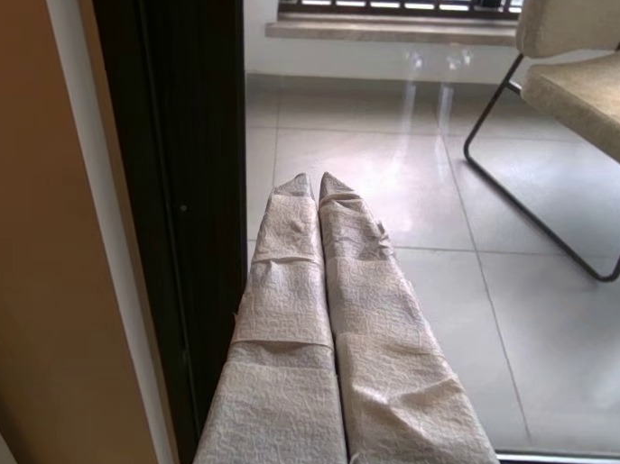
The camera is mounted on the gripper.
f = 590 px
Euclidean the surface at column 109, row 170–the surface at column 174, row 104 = 9.4 cm
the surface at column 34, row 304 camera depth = 57.4 cm
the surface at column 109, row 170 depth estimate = 55.0 cm
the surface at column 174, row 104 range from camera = 58.1 cm
